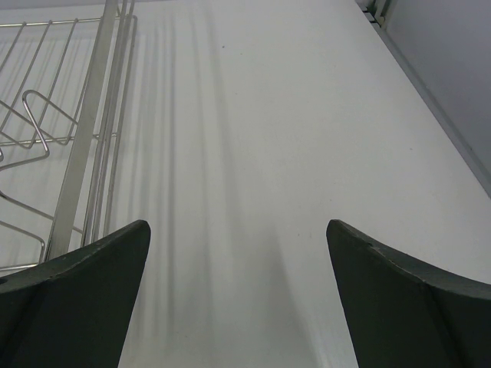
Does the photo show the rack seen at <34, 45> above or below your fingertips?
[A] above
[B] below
[A]

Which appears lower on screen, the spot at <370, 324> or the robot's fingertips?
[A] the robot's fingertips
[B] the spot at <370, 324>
[B]

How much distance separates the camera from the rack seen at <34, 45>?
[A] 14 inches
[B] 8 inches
[A]

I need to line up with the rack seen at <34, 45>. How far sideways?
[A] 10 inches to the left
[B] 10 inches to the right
[A]

